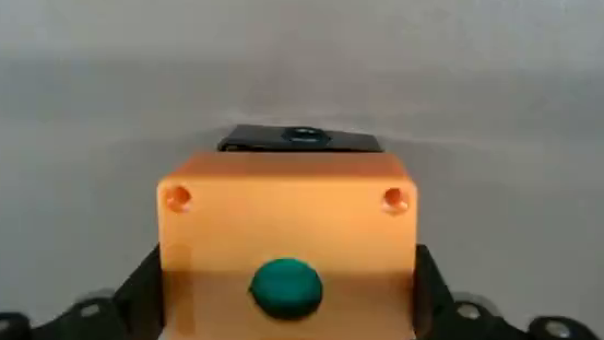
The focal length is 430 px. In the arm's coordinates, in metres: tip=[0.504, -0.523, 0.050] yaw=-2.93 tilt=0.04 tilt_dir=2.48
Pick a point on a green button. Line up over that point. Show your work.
Green button: pixel (285, 289)
Where the gripper would land: (295, 253)
Offset right in the image ≈ -0.001 m
Offset up in the image ≈ 0.003 m
Image right, in the arm's axes = (cos(yaw), sin(yaw)) = (cos(-2.93), sin(-2.93)) = (-0.978, -0.210)
Image up, in the arm's axes = (-sin(yaw), cos(yaw)) = (0.210, -0.978)
Move = offset right · image right + offset up · image up = -0.001 · (-0.978, -0.210) + 0.003 · (0.210, -0.978) = (0.002, -0.003) m
New position = tip + move = (0.504, -0.523) + (0.002, -0.003) = (0.506, -0.526) m
Distance to move = √(0.002² + (-0.003)²) = 0.004 m
Lined up before the move (within 0.02 m)? 0.004 < 0.02, so yes
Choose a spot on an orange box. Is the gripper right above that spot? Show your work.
Orange box: pixel (229, 231)
Where the gripper would land: (295, 253)
Offset right in the image ≈ -0.018 m
Offset up in the image ≈ 0.022 m
Image right, in the arm's axes = (cos(yaw), sin(yaw)) = (cos(-2.93), sin(-2.93)) = (-0.978, -0.210)
Image up, in the arm's axes = (-sin(yaw), cos(yaw)) = (0.210, -0.978)
Move = offset right · image right + offset up · image up = -0.018 · (-0.978, -0.210) + 0.022 · (0.210, -0.978) = (0.022, -0.018) m
New position = tip + move = (0.504, -0.523) + (0.022, -0.018) = (0.526, -0.541) m
Distance to move = √(0.022² + (-0.018)²) = 0.028 m
Lined up (within 0.02 m)? 0.028 ≥ 0.02, so no
